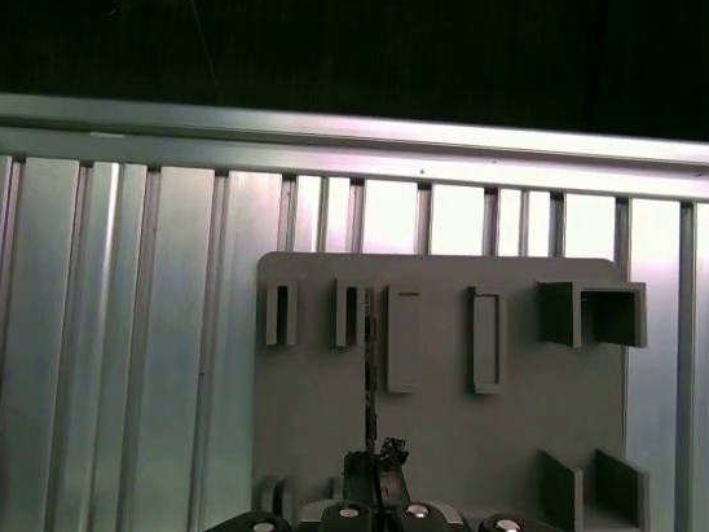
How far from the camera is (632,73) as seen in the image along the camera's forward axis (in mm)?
1121

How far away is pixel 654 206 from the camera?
306 millimetres

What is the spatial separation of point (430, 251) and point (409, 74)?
89.6cm

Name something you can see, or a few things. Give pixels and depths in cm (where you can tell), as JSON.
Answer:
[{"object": "ram", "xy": [368, 373]}, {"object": "tray", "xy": [456, 445], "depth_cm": 28.8}]

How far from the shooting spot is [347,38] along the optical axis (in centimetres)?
108.9

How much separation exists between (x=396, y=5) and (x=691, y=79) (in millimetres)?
671

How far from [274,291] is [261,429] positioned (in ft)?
0.258

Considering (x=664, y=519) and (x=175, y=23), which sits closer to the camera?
(x=664, y=519)

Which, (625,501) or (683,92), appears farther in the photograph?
(683,92)

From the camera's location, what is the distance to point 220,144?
0.962 ft

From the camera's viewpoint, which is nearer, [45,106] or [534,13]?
[45,106]

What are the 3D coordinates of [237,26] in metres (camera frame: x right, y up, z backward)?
(-0.252, 0.515, -1.078)

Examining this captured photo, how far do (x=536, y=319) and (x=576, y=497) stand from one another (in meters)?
0.092

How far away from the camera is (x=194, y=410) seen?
0.936ft

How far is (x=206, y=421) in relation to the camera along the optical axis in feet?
0.936

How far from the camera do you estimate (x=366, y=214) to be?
0.295 meters

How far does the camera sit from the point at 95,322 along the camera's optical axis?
0.930ft

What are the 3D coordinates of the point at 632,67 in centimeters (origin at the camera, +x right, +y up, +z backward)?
(60.8, 43.4, -112.2)
